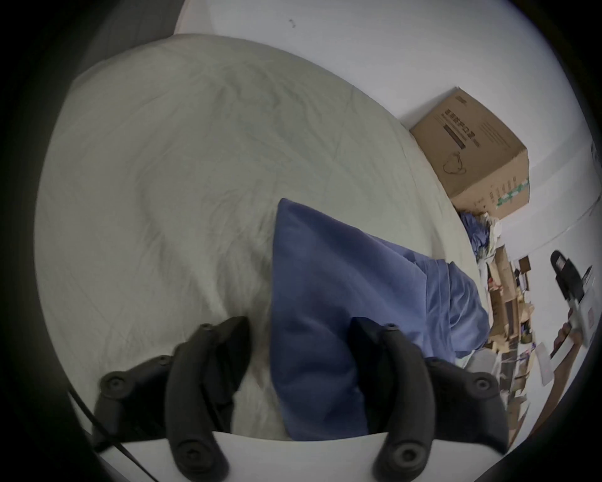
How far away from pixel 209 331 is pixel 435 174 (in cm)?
96.2

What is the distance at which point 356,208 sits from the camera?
19.3 centimetres

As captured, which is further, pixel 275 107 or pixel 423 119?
pixel 423 119

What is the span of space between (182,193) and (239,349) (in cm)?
11.2

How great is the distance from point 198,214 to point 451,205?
0.870m

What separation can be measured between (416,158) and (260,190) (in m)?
0.641

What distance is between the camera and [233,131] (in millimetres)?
152

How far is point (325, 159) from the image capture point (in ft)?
0.667

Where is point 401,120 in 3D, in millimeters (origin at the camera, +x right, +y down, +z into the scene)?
(632, -767, 835)

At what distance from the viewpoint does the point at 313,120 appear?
0.236m

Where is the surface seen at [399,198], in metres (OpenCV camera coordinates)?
(0.168, -0.073, 0.268)

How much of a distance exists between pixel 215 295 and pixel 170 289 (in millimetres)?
29

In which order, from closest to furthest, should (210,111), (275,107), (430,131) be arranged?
(210,111)
(275,107)
(430,131)

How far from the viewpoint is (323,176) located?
0.187 meters

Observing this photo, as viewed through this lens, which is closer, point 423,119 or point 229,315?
point 229,315

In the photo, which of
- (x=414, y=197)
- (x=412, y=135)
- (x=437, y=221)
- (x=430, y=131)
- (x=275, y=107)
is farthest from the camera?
(x=412, y=135)

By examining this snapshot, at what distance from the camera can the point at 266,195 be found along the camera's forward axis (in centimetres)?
14.2

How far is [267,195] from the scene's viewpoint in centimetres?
14.2

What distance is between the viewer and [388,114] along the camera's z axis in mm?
696

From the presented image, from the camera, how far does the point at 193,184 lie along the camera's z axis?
0.115 metres

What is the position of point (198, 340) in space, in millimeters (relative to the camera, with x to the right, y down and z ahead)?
(-49, 47, 67)

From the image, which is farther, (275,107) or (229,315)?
(275,107)

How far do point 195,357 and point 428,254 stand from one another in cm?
32.6
